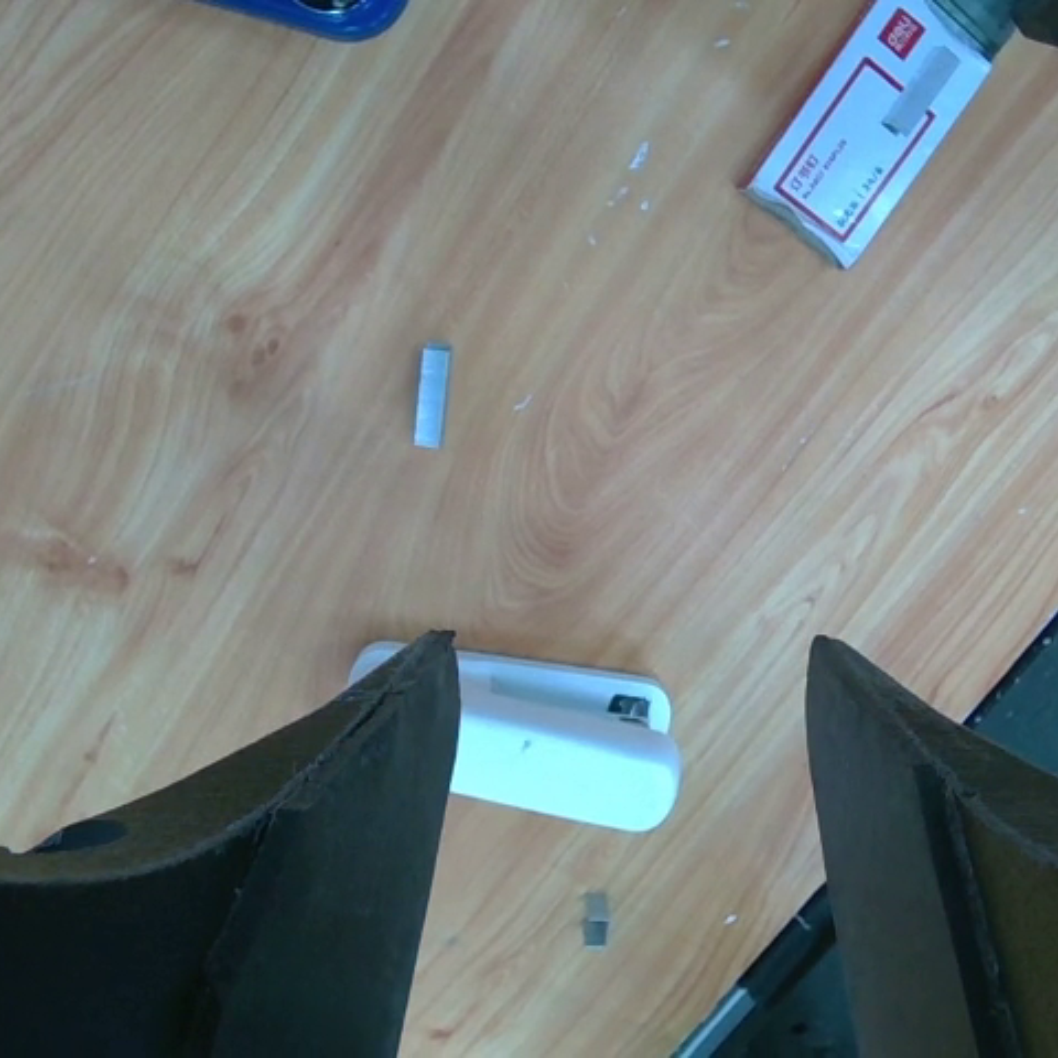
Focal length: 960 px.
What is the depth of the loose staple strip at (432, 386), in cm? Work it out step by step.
Physical span ≈ 3.1 cm
Opposite edges: (427, 449), (436, 343)
Apparent span = sqrt((436 - 427)^2 + (449 - 343)^2) = 106 px
Distance = focal length * physical span / apparent span = 960 * 3.1 / 106 = 28.1 cm
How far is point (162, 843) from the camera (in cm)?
6.9
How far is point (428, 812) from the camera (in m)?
0.124
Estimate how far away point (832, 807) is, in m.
0.126
